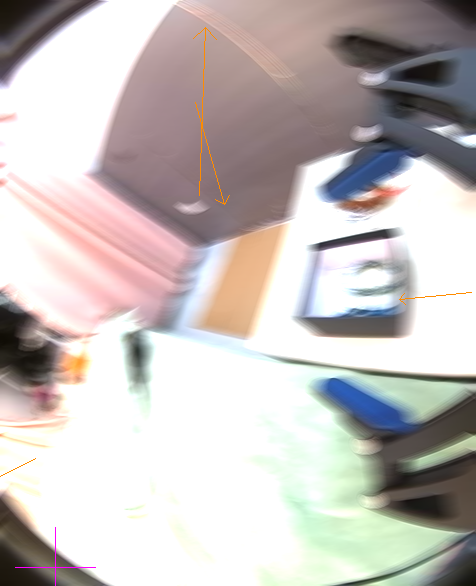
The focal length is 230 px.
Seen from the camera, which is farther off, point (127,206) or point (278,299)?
Point (127,206) sits farther back.
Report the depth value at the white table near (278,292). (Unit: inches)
Close to 14.3in.
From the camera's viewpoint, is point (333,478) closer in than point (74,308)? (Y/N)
Y.
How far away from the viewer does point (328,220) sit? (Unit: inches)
About 14.2in.
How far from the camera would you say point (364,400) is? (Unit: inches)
I'd estimate 3.1in.
